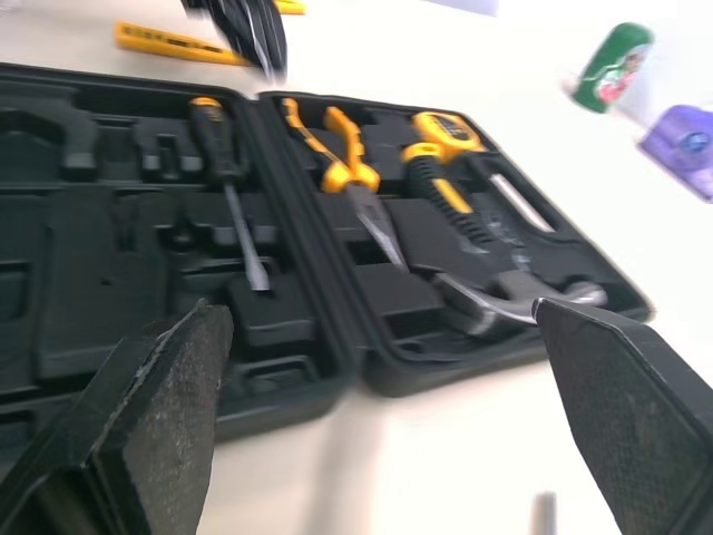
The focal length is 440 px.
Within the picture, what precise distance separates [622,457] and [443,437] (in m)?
0.129

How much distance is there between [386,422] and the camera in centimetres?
18.6

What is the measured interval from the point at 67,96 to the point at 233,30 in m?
0.108

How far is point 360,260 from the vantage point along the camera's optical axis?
9.08 inches

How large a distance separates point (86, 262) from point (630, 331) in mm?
188

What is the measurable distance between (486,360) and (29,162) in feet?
0.797

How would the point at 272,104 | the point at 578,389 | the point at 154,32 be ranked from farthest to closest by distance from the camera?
the point at 154,32, the point at 272,104, the point at 578,389

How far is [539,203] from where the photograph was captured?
31.3cm

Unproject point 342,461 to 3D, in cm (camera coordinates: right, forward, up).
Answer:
(-0.7, 17.0, -7.6)

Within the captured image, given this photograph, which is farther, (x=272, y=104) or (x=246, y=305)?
(x=272, y=104)

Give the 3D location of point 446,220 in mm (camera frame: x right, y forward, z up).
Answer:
(52, 263, 28)

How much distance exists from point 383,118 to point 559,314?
27.9 centimetres

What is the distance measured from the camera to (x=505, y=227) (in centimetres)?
27.9

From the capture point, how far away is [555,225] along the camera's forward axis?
30.0cm

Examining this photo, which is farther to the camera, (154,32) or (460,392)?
(154,32)

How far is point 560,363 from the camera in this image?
0.089 m

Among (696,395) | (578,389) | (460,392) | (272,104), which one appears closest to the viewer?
(696,395)

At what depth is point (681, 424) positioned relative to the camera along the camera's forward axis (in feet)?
0.185

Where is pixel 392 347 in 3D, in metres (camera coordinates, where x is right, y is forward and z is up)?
(0.014, 0.182, -0.034)

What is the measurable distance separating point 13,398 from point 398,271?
0.160 m

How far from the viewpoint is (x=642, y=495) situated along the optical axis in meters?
0.064

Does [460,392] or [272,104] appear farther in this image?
[272,104]

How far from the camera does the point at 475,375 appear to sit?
0.207 meters
